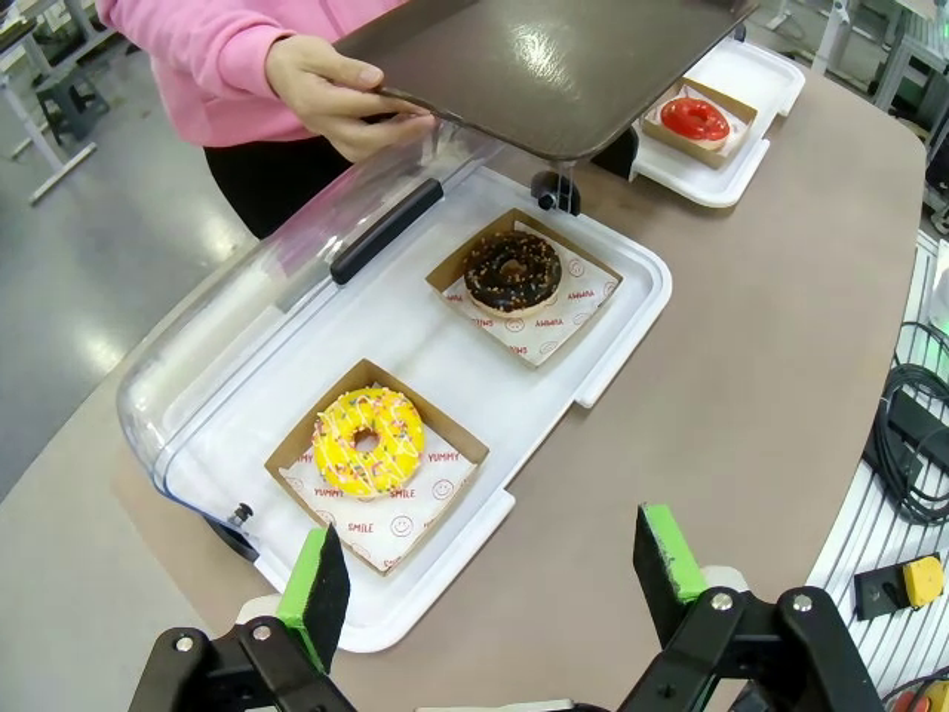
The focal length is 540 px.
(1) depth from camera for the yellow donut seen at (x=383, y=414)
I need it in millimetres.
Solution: 433 mm
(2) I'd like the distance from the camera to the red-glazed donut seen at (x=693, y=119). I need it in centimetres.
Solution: 59.7 cm
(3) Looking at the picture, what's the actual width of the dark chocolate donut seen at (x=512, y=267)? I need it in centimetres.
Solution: 9.3 cm
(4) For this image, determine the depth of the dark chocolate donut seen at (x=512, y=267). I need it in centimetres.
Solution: 50.6 cm
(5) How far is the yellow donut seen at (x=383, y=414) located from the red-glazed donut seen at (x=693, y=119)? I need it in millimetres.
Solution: 525 mm
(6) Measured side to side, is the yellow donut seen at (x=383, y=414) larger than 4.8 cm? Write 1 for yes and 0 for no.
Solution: 1
